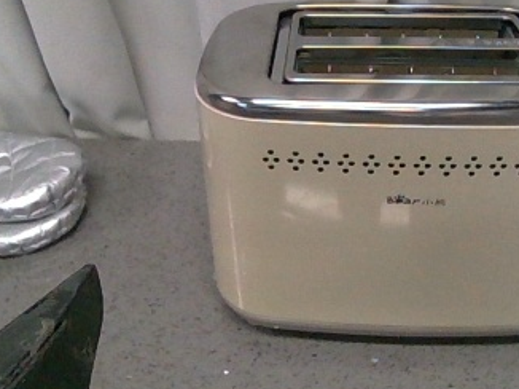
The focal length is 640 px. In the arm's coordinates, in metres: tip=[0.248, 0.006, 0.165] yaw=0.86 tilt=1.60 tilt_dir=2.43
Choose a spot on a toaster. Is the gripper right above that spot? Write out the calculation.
Toaster: at (416, 163)
Going straight down, the gripper lands: below the image
Error right in the image ≈ 0.051 m
Error up in the image ≈ 0.214 m
Image right, in the arm's axes = (cos(yaw), sin(yaw)) = (cos(0.86), sin(0.86)) = (0.652, 0.758)
Image up, in the arm's axes = (-sin(yaw), cos(yaw)) = (-0.758, 0.652)
Move = error right · image right + error up · image up = 0.051 · (0.652, 0.758) + 0.214 · (-0.758, 0.652) = (-0.129, 0.178) m
New position = tip + move = (0.248, 0.006) + (-0.129, 0.178) = (0.119, 0.184) m
Distance to move = √((-0.129)² + 0.178²) = 0.220 m
Lined up (within 0.02 m)? 0.220 ≥ 0.02, so no
